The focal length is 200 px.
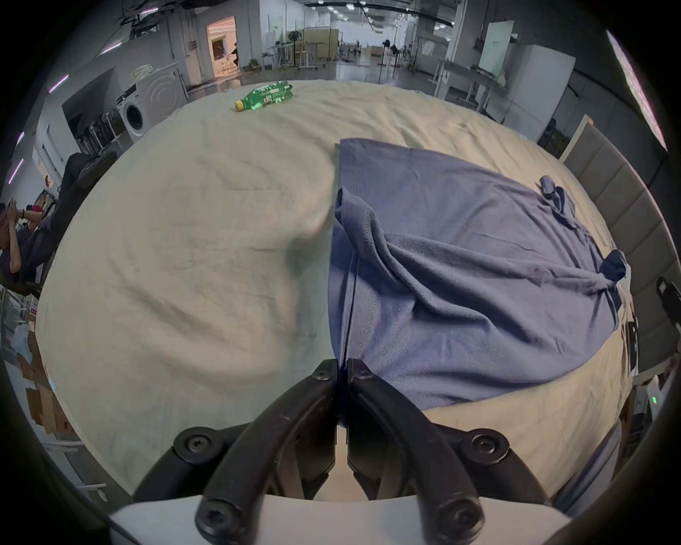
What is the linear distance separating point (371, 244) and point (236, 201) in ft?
0.503

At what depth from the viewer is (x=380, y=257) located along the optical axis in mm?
158

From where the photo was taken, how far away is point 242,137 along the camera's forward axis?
0.884ft

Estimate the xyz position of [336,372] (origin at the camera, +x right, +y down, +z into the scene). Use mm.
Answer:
(-2, 49, 92)

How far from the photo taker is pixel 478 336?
14.5 cm

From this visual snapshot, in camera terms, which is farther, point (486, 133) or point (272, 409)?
point (486, 133)

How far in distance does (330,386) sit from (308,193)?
18.2 centimetres

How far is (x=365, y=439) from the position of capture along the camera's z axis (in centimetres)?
6.8

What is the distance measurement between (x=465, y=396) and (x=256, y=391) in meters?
0.166

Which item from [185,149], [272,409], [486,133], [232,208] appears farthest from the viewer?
[486,133]

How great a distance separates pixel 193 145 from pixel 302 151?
9.89 inches

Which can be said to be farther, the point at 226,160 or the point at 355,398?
the point at 226,160

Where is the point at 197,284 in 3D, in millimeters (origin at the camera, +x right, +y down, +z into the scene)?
(-125, 10, 147)

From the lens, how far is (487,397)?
0.131 m

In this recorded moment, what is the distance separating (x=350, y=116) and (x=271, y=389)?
0.438 m

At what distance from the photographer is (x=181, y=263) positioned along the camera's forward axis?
0.511ft

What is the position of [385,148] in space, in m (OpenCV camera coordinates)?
(0.065, -0.180, 0.253)

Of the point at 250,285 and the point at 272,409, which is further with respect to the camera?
the point at 250,285

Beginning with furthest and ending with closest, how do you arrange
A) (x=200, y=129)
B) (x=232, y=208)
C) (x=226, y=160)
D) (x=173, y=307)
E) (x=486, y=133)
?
(x=486, y=133) > (x=200, y=129) > (x=226, y=160) > (x=232, y=208) > (x=173, y=307)

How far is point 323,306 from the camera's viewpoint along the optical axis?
148mm

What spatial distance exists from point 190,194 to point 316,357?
246 mm

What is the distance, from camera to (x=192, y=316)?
135mm

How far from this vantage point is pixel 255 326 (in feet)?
0.450
